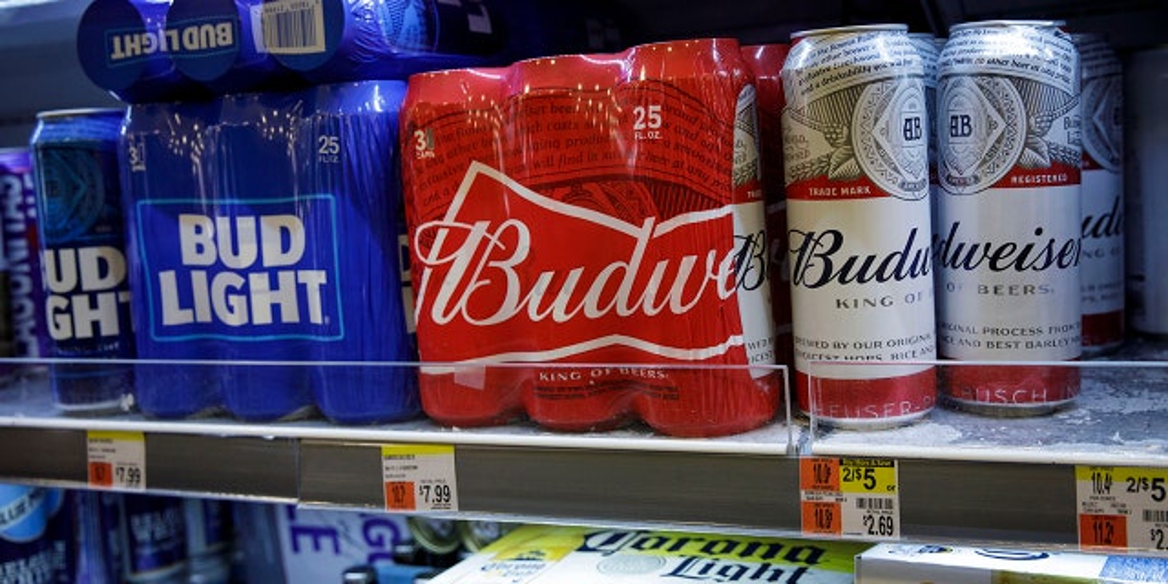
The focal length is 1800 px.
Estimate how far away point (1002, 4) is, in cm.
116.9
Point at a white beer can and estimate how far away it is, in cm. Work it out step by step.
Pixel: (1008, 214)
Edges: (1008, 20), (1011, 415)
Size in pixels = √((1011 − 1008)² + (415 − 20)²) = 395 px
Real size ≈ 19.4 cm
Depth = focal length × real size ÷ size in pixels = 1800 × 19.4 ÷ 395 = 88.4 cm
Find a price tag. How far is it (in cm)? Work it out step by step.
Pixel: (849, 497)
Edges: (800, 486), (898, 508)
Size in pixels = √((898 − 800)² + (508 − 486)²) = 100 px
Real size ≈ 4.8 cm
Depth = focal length × real size ÷ size in pixels = 1800 × 4.8 ÷ 100 = 86.4 cm
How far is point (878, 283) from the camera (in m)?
0.877
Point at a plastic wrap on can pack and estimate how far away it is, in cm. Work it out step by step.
Pixel: (272, 252)
Edges: (247, 95), (291, 417)
Size in pixels = √((291 − 247)² + (417 − 95)²) = 325 px
Real size ≈ 18.2 cm
Depth = focal length × real size ÷ size in pixels = 1800 × 18.2 ÷ 325 = 100.8 cm
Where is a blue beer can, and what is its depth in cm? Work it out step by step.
Pixel: (358, 252)
Edges: (347, 84), (369, 420)
Size in pixels = √((369 − 347)² + (420 − 84)²) = 337 px
Real size ≈ 18.4 cm
Depth = focal length × real size ÷ size in pixels = 1800 × 18.4 ÷ 337 = 98.3 cm
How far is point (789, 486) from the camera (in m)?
0.868
